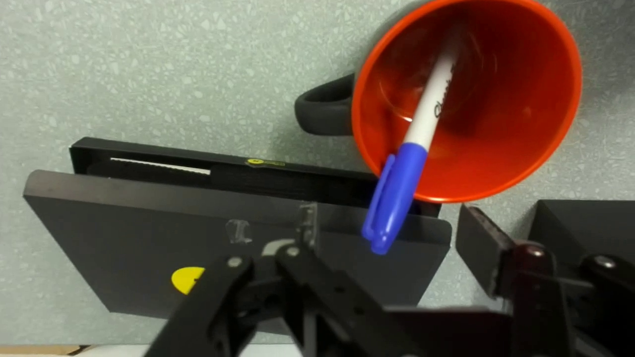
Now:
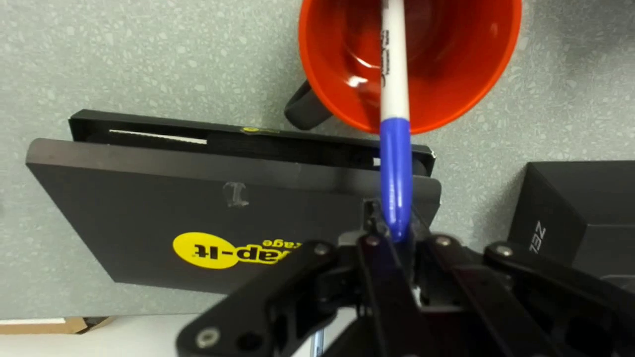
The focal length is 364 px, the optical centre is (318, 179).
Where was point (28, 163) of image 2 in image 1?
[25, 196]
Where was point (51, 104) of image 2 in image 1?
[52, 131]
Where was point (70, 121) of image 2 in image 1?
[71, 149]
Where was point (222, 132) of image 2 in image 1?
[226, 164]
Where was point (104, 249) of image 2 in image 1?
[101, 279]
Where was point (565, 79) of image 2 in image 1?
[577, 118]
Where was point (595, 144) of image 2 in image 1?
[608, 183]
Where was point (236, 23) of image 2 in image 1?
[244, 56]
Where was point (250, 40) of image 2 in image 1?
[258, 72]
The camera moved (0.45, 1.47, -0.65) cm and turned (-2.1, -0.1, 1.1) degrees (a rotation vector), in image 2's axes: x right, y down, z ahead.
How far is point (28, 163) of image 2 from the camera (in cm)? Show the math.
Same point in image 1: (25, 196)
Lens distortion: small
With the camera's turn undone = (25, 196) rotated by (2.1, 0.1, -1.1) degrees = (27, 188)
Parallax in y = 188 - 163 = 25 px
Pixels from centre = 188 - 179 = 9 px
Depth = (focal length * move down - pixels from centre * move ahead) / parallax = (364 * 1.47 - 9 * (-0.65)) / 25 = (535.08 - (-5.85)) / 25 = 540.93 / 25 = 21.6 cm
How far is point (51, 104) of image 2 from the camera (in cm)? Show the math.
Same point in image 1: (52, 131)
Lens distortion: small
With the camera's turn undone = (52, 131) rotated by (2.1, 0.1, -1.1) degrees = (51, 123)
Parallax in y = 123 - 104 = 19 px
Pixels from centre = 123 - 179 = -56 px
Depth = (focal length * move down - pixels from centre * move ahead) / parallax = (364 * 1.47 - (-56) * (-0.65)) / 19 = (535.08 - 36.4) / 19 = 498.68 / 19 = 26.2 cm
